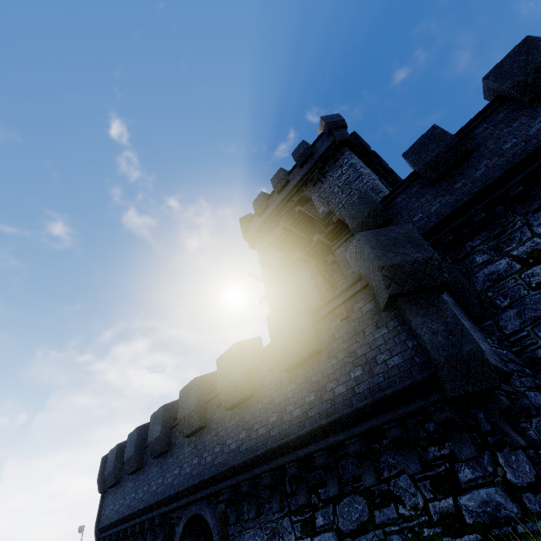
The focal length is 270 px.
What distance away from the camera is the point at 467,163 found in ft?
28.6

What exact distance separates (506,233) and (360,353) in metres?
5.59

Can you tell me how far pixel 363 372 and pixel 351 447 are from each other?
5.10 ft

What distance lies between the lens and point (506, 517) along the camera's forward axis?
4.13 meters

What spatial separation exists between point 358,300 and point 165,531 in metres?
11.9

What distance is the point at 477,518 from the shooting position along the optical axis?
170 inches

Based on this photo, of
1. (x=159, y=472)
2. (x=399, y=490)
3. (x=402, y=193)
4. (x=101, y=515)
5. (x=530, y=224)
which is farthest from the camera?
(x=101, y=515)

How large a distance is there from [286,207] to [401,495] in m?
17.9

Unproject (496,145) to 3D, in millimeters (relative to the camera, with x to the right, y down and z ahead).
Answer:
(6772, -3746, 8209)

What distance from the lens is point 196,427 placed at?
10067 millimetres

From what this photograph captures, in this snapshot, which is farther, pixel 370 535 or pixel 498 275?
pixel 498 275

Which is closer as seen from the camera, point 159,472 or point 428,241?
point 428,241

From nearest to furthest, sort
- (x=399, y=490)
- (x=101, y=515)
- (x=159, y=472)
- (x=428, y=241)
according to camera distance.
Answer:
(x=399, y=490)
(x=428, y=241)
(x=159, y=472)
(x=101, y=515)

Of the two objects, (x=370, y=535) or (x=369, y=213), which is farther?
(x=369, y=213)

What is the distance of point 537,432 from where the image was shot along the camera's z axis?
5173mm

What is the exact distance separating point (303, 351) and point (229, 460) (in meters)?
4.54

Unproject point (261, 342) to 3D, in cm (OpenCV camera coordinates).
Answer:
(-34, 269, 1029)

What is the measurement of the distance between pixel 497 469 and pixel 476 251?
5.81 m

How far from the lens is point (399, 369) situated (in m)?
5.52

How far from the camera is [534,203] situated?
7.29 m

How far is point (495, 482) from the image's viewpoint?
4.38m

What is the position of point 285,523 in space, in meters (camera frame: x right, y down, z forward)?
(0.37, 6.31, 6.87)

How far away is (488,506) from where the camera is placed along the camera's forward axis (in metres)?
4.29
